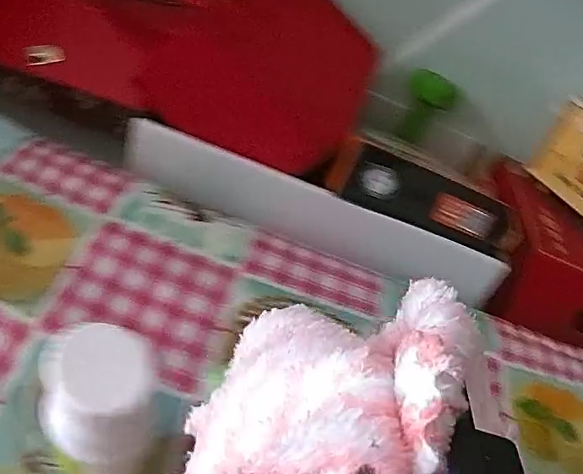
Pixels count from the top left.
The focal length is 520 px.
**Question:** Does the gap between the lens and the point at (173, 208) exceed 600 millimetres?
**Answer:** no

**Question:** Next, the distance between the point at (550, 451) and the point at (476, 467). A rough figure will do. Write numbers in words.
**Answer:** three hundred sixty-three millimetres

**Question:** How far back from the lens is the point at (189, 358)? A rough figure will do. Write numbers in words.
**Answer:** three hundred forty-five millimetres

